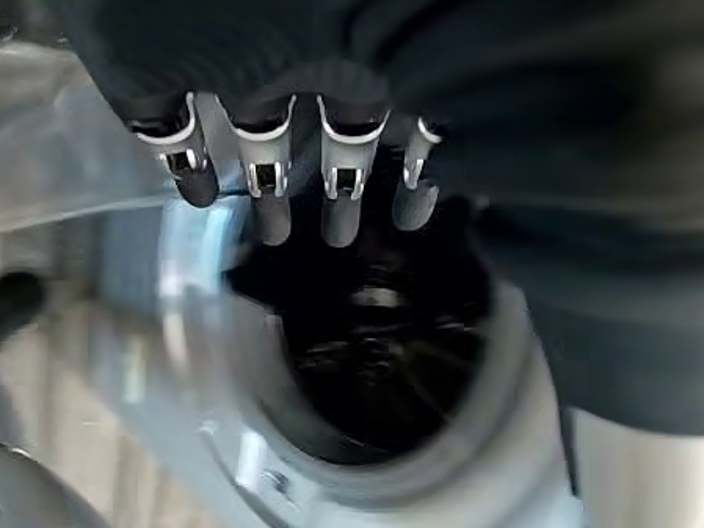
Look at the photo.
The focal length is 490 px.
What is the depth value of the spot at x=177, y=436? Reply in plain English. Depth: 52.6 centimetres.
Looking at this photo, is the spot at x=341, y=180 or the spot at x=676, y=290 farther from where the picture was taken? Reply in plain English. My answer is the spot at x=341, y=180.
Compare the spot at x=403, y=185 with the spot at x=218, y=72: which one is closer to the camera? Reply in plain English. I'd say the spot at x=218, y=72.
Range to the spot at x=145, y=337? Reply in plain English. Estimated at 55.0 centimetres.
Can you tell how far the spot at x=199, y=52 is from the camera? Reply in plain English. The spot at x=199, y=52 sits about 7.6 centimetres away.
